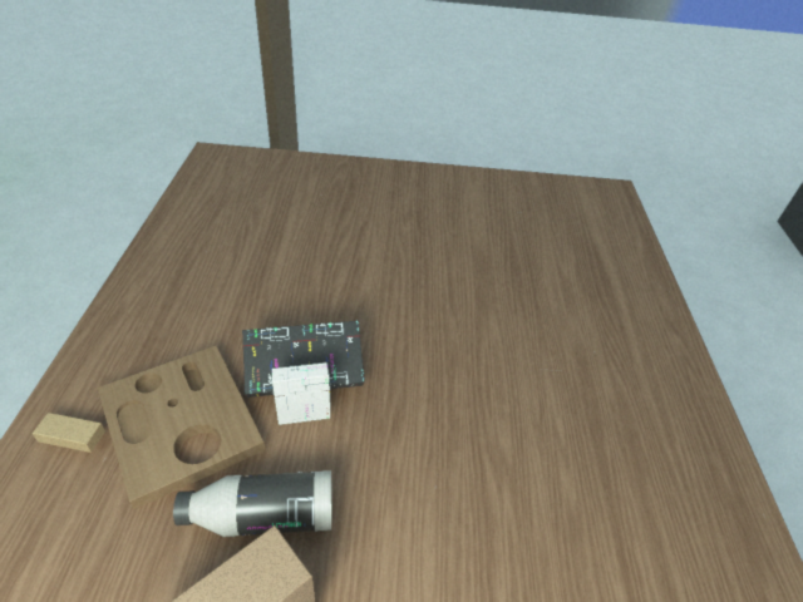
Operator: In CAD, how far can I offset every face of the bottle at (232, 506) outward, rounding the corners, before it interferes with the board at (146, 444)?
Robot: roughly 2.3 centimeters
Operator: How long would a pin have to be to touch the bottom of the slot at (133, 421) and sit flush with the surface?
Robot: roughly 0.6 centimeters
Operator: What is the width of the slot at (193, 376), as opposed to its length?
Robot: roughly 1.7 centimeters
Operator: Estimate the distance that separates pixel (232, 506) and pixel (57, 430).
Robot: roughly 22.4 centimeters
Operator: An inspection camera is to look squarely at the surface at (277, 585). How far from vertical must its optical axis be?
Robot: roughly 0°
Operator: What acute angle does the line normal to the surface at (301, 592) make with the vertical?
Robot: roughly 89°
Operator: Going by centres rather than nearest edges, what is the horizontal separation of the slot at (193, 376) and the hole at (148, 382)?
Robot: roughly 4.7 centimeters
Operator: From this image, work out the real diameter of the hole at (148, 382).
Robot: roughly 2.8 centimeters
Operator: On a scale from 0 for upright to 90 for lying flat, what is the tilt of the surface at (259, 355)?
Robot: roughly 62°
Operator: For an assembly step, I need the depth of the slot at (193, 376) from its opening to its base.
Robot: roughly 1.4 centimeters
